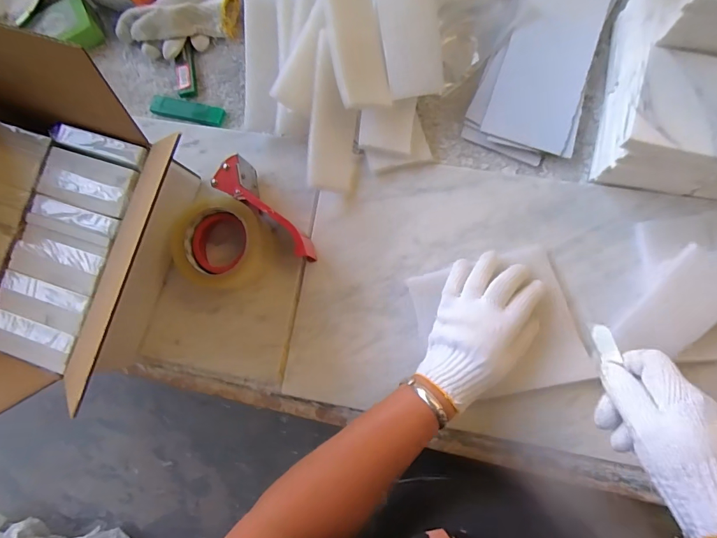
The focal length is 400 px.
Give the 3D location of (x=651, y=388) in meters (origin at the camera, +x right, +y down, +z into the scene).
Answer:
(0.240, 0.099, 0.327)

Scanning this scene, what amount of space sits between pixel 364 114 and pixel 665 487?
452mm

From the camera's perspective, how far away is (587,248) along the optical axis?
46.1cm

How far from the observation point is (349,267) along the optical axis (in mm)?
484

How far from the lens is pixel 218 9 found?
53.1 centimetres

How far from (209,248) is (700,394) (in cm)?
51.1

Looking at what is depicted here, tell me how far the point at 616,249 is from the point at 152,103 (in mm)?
608

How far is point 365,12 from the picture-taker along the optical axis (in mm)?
469

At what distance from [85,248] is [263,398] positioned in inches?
10.13

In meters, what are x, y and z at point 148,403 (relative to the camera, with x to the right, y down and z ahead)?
(-0.635, 0.410, 1.209)

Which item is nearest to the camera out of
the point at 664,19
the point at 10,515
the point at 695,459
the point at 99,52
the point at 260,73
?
the point at 695,459

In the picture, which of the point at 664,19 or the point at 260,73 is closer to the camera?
the point at 664,19

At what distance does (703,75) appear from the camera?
38.9cm

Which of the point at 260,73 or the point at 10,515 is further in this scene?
the point at 10,515

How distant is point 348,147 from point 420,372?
0.278 m

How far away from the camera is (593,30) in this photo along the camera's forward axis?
49.0cm

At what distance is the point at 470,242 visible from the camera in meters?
0.480

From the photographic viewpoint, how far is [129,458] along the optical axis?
124.0cm

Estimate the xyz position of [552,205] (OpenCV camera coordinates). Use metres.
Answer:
(0.225, -0.072, 0.471)

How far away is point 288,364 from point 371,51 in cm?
37.6

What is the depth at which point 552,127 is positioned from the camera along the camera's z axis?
0.482 meters

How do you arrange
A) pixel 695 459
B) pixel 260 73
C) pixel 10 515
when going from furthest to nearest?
pixel 10 515 > pixel 260 73 > pixel 695 459

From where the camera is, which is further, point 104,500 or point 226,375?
point 104,500
